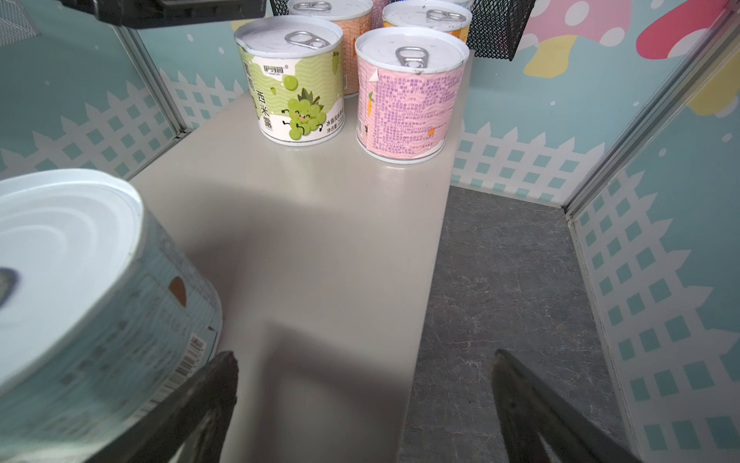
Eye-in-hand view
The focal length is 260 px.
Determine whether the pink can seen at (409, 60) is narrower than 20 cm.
Yes.
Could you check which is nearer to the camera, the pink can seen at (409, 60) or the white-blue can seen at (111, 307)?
The white-blue can.
